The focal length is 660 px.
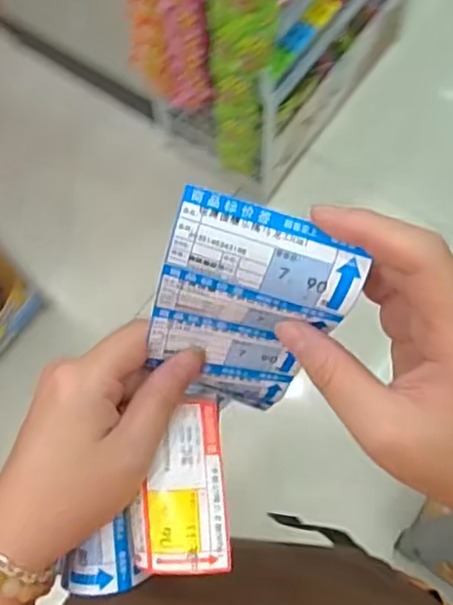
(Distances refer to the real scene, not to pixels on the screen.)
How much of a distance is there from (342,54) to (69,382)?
4.269ft

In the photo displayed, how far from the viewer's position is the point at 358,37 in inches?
58.28

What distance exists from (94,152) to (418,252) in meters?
1.548

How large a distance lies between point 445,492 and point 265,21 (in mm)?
878

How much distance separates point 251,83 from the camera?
1.192 meters

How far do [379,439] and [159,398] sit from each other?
108 mm

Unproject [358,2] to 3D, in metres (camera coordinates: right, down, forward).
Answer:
(0.279, -0.632, 1.350)

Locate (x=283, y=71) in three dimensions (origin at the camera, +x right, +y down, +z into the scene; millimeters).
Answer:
(110, -441, 1229)

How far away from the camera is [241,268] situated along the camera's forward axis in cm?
27.1

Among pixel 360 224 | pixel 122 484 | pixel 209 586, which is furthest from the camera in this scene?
pixel 209 586

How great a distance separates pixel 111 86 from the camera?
178.1 centimetres

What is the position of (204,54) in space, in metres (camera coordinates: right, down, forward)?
(-0.041, -0.459, 1.183)

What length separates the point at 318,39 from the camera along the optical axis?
1285mm

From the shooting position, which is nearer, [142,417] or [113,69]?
[142,417]

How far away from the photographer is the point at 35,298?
143.4cm

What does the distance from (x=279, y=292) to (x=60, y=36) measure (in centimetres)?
163.4

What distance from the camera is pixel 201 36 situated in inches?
45.00

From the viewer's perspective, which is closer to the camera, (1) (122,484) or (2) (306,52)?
(1) (122,484)

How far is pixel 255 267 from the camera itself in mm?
270

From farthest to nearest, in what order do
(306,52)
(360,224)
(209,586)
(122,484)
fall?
(306,52) > (209,586) > (122,484) > (360,224)

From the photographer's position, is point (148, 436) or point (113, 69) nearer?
point (148, 436)

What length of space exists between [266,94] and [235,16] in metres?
0.236

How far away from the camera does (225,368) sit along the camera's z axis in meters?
0.345
